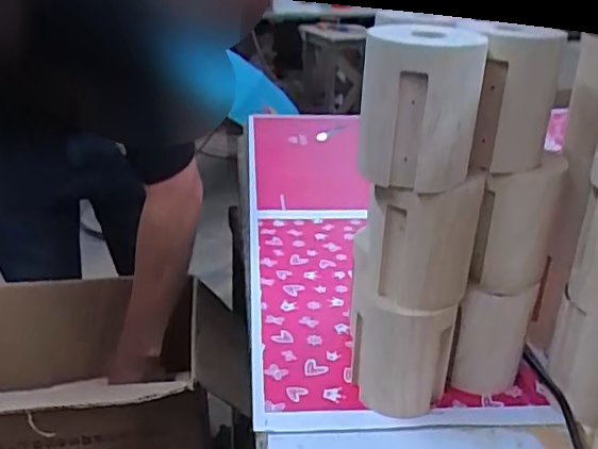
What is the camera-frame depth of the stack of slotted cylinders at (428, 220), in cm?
50.3
